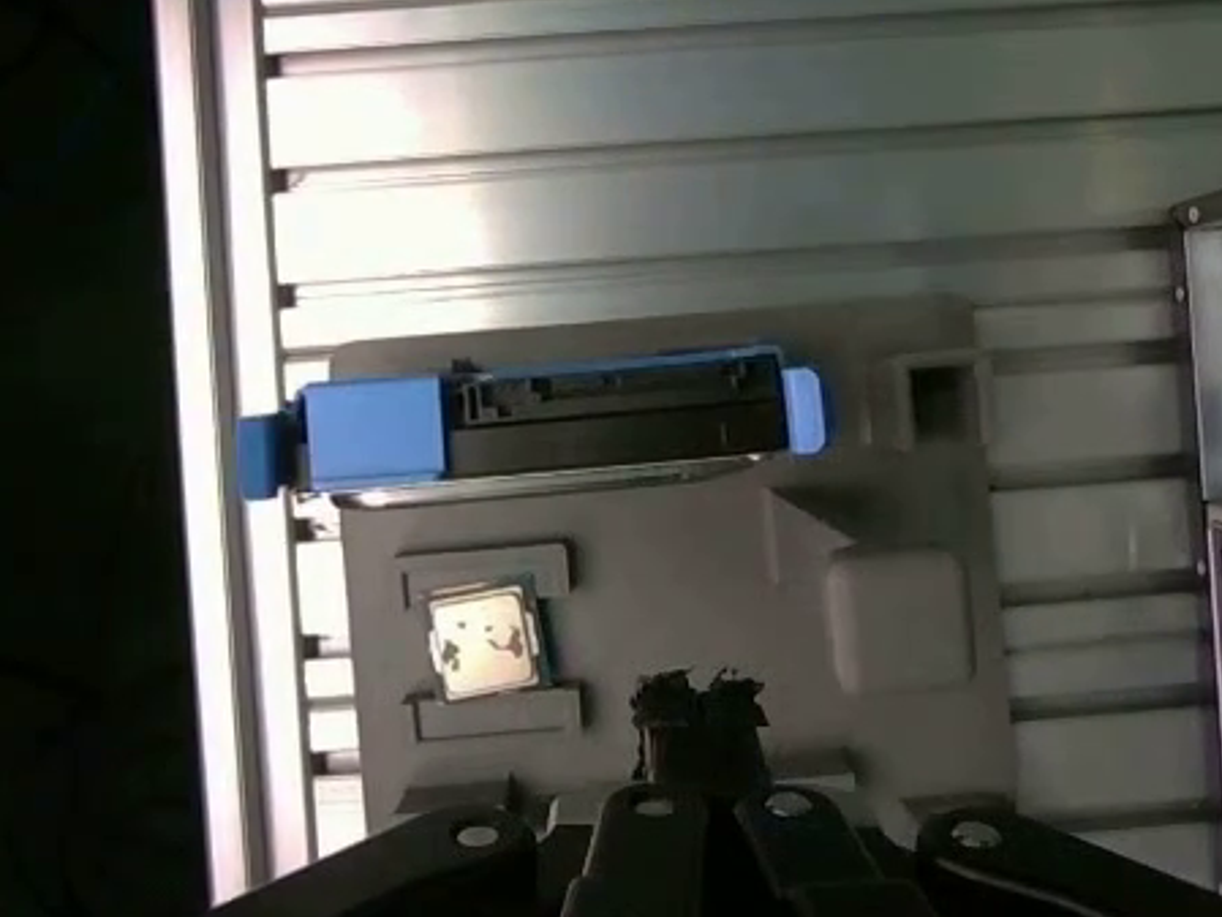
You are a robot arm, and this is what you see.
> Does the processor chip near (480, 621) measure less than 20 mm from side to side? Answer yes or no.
no
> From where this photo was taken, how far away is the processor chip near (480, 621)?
~344 mm
